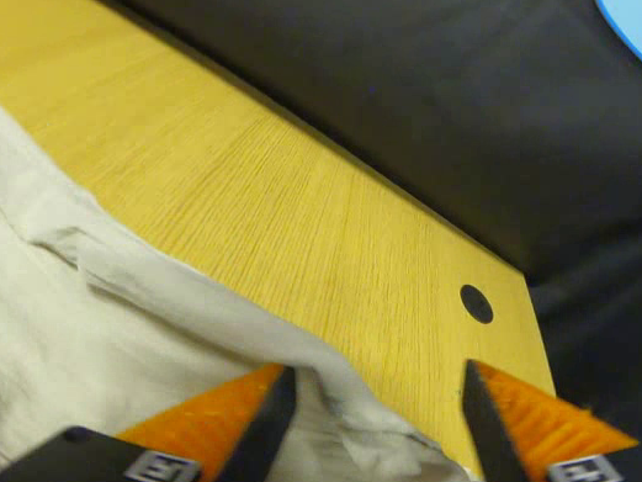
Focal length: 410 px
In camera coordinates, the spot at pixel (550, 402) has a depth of 9.8 cm.
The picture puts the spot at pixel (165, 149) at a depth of 29.4 cm.
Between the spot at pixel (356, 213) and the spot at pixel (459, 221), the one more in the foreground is the spot at pixel (356, 213).
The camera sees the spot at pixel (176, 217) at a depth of 26.2 cm.
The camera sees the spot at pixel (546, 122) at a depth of 38.1 cm.
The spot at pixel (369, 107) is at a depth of 43.1 cm.
